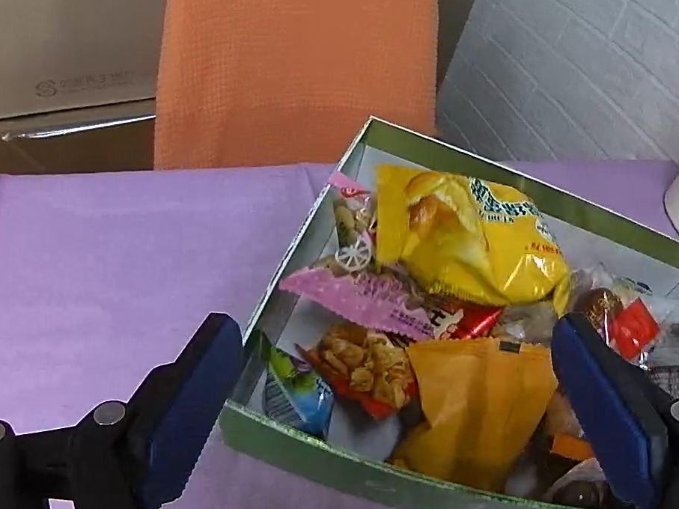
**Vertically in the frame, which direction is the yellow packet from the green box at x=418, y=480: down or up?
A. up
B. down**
A.

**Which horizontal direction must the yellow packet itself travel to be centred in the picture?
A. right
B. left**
B.

